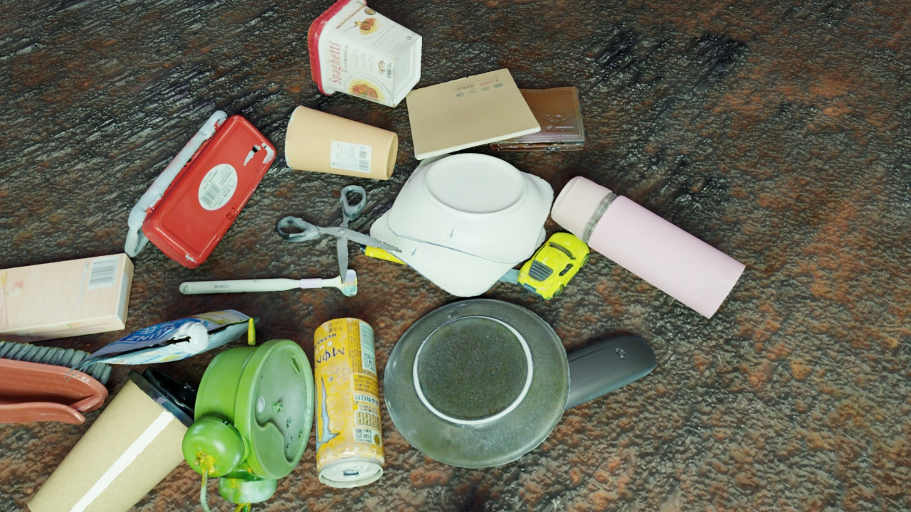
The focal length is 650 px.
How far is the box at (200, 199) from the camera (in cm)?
76.4
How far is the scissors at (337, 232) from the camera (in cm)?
72.0
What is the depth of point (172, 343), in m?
0.546
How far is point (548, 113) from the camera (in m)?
0.840
